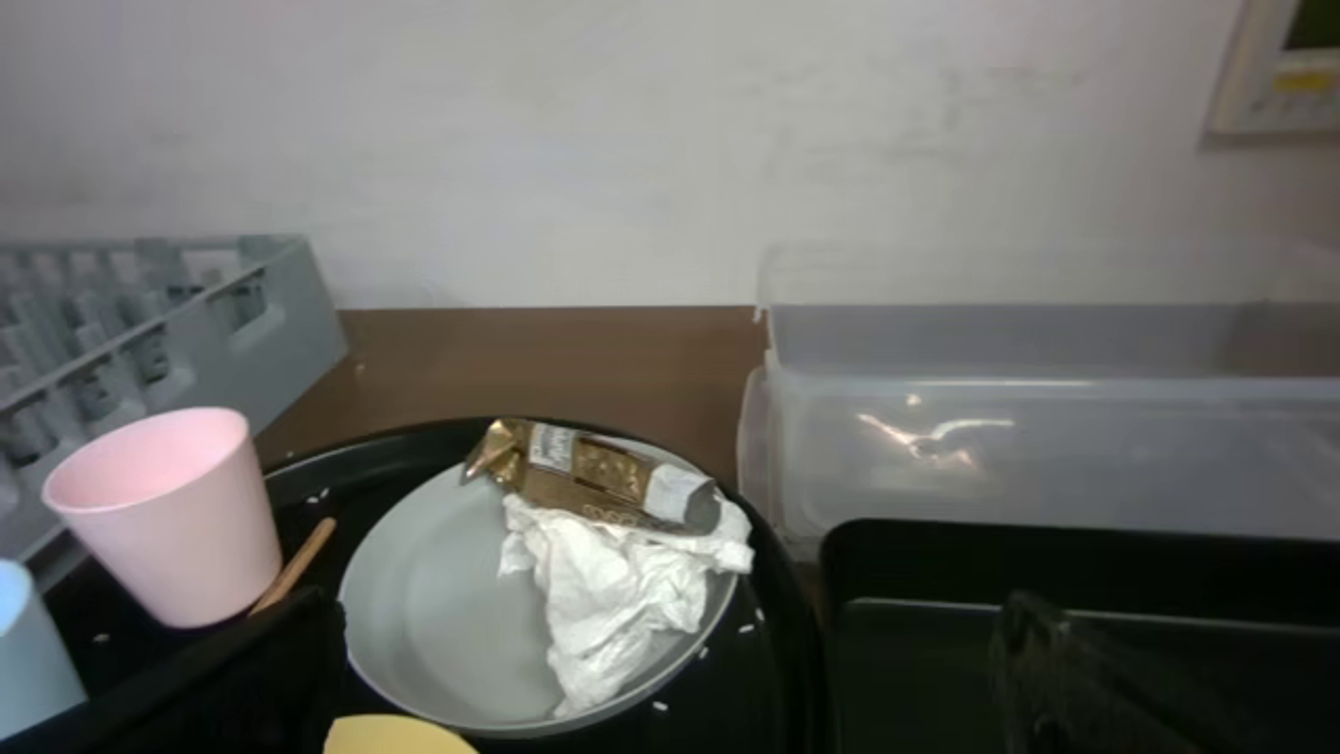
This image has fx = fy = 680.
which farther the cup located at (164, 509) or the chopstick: the chopstick
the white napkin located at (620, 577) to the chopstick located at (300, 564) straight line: 18.1 centimeters
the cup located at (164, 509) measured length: 10.1 centimeters
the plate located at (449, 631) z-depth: 31.1 centimeters
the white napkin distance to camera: 28.8 centimeters
